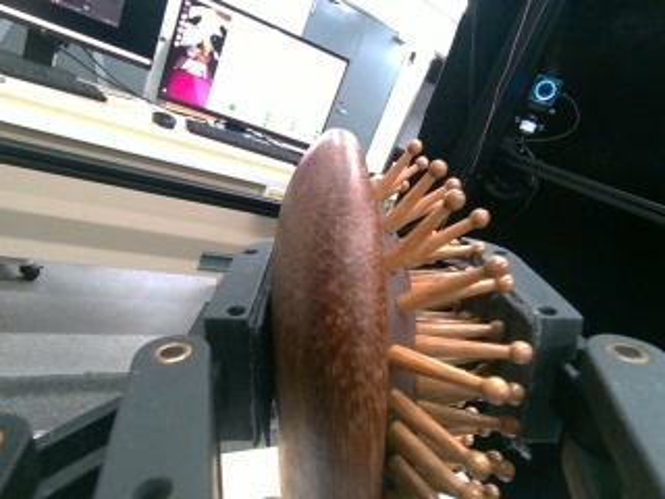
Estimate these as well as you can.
In this photo, of the spot at [487, 136] and the hairbrush at [352, 335], the more distant one is the spot at [487, 136].
The Euclidean distance from the spot at [188, 233] to the hairbrush at [352, 335] measures 1.4 m.
The distance of the spot at [487, 136] from the spot at [25, 389] is about 1.5 m.
Measured from the camera, the spot at [175, 325] is 1.7 m away.
In camera coordinates, the spot at [262, 40] has a depth of 1.5 m.
The spot at [352, 109] appears at a camera distance of 4.7 m.
From the viewpoint of this photo, the spot at [188, 233] is 1.4 m away.
